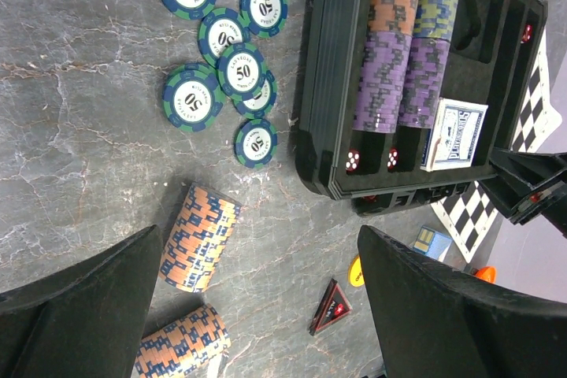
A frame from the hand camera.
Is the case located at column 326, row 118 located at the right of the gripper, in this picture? Yes.
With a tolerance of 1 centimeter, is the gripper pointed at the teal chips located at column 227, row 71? No.
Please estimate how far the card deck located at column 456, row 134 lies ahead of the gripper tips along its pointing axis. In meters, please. About 0.169 meters.
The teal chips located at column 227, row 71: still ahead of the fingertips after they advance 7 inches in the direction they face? No.
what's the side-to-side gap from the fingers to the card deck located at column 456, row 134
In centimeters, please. Right 19.0 centimeters.
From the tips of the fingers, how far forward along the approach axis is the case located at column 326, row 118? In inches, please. About 4.7 inches.
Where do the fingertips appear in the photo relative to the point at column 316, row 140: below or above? Below.
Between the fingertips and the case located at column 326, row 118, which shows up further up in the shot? The case located at column 326, row 118.
